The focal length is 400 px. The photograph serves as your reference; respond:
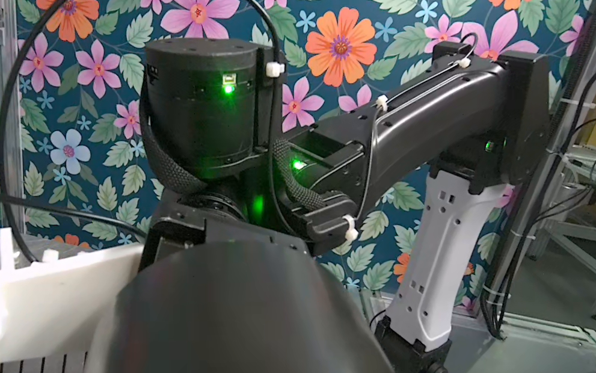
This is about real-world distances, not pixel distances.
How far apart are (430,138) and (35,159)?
2.620 feet

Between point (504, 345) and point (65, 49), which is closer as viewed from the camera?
point (65, 49)

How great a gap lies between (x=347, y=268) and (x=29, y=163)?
2.306 feet

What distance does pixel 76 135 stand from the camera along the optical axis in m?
0.772

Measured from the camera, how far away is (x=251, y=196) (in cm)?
23.5

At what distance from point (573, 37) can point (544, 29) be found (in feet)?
0.158

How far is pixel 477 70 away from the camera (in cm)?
34.3

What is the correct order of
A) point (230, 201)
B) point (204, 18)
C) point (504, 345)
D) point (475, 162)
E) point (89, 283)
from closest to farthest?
point (89, 283) → point (230, 201) → point (475, 162) → point (204, 18) → point (504, 345)

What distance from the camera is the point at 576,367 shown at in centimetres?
79.4

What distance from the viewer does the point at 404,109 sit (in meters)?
0.308

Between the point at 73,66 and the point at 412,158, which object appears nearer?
the point at 412,158

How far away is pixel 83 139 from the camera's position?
0.775 meters

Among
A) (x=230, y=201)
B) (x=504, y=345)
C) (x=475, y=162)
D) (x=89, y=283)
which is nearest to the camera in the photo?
(x=89, y=283)

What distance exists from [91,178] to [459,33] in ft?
2.424

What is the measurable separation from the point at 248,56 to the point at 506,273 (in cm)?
78.0

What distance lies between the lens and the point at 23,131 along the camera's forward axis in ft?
2.514

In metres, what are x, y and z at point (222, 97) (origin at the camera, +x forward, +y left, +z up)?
(0.195, 0.039, 0.040)

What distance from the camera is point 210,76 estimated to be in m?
0.189

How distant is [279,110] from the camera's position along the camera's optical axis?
0.758 ft

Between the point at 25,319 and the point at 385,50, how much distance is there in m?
0.706

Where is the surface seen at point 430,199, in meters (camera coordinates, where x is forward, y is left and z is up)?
(0.465, -0.139, -0.015)

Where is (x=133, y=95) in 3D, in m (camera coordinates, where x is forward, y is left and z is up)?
(0.751, 0.322, 0.163)

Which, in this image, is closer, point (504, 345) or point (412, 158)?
point (412, 158)
